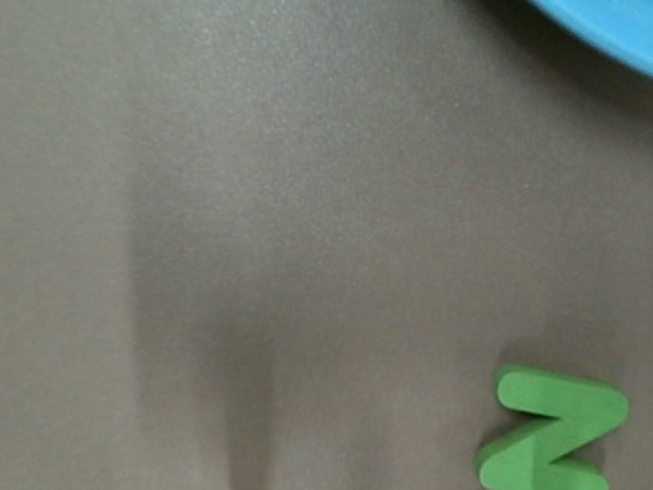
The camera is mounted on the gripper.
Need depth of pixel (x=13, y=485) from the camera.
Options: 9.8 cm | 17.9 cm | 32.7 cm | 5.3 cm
17.9 cm
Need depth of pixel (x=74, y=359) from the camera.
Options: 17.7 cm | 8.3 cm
17.7 cm
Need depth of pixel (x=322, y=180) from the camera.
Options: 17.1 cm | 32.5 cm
17.1 cm
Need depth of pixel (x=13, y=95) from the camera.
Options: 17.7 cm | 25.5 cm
17.7 cm
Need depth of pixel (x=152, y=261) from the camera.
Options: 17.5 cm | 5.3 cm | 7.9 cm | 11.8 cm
17.5 cm
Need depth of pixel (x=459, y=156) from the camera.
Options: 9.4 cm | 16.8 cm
16.8 cm
